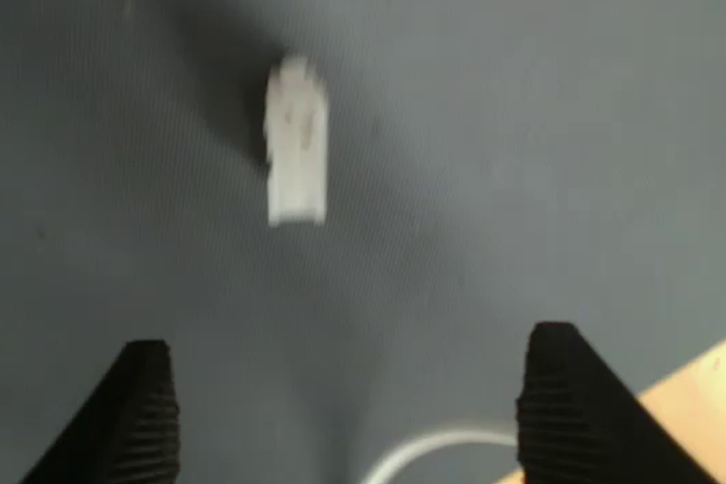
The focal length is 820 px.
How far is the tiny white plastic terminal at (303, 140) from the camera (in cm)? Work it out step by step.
Actual size ≈ 1.3 cm
Edges: (266, 140), (327, 140)
Size in pixels = 327 − 266 = 61 px
Depth = focal length × actual size ÷ size in pixels = 820 × 1.3 ÷ 61 = 17.5 cm
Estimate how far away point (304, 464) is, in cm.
12.7
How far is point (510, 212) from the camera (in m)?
0.202
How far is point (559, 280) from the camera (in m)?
0.211
